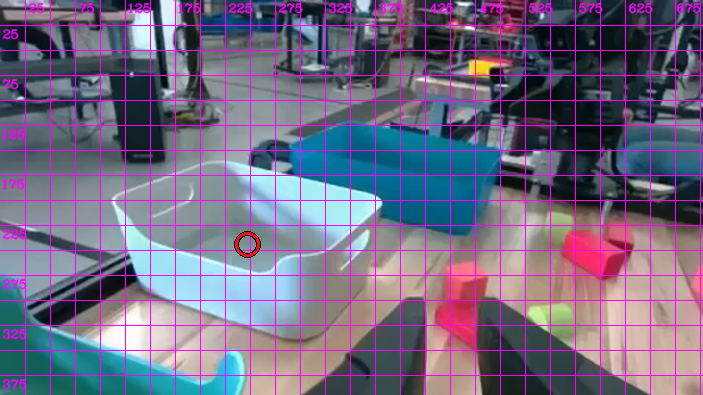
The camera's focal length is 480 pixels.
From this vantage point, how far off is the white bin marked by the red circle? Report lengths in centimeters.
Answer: 49.0
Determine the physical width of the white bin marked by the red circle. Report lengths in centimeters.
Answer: 20.0
